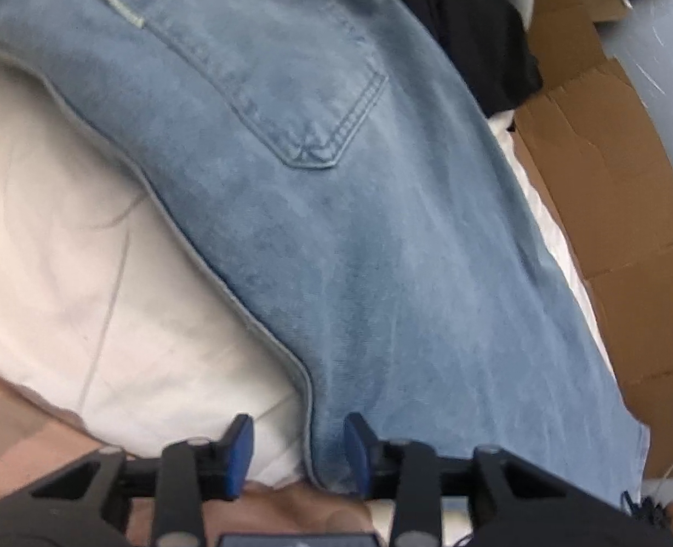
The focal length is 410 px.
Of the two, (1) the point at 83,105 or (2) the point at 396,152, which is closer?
(1) the point at 83,105

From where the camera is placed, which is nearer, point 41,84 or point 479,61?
point 41,84

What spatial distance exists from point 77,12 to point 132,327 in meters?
0.12

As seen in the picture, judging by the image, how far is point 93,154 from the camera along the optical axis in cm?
13.8

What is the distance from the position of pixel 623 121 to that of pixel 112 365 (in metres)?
0.67

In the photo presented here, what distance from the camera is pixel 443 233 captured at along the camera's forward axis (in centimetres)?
26.6

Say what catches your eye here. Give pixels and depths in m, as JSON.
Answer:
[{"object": "white bedding", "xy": [28, 249], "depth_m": 0.117}, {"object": "jeans", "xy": [357, 249], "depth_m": 0.190}]

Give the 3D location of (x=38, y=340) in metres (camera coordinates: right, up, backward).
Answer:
(-0.103, -0.020, -0.113)

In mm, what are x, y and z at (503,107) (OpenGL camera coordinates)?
(169, 171, -363)

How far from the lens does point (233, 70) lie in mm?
157

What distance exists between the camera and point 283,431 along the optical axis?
15.9cm

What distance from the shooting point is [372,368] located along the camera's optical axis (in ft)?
0.59

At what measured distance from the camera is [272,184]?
0.16m

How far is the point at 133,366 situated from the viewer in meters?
0.13

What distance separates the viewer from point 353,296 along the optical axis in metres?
0.18

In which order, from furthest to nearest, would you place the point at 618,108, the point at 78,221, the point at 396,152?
the point at 618,108, the point at 396,152, the point at 78,221

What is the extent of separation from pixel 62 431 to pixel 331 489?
114 mm

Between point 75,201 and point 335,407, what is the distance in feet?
0.44
